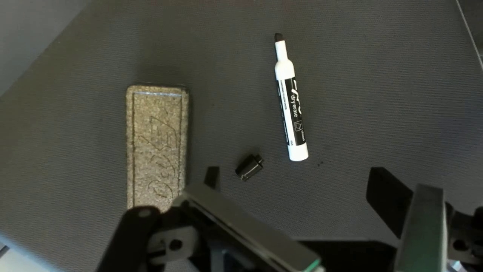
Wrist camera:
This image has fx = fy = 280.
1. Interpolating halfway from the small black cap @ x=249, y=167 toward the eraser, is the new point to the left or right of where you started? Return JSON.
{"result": "left"}
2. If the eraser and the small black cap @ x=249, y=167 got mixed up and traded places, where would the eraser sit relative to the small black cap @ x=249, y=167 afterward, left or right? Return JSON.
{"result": "right"}
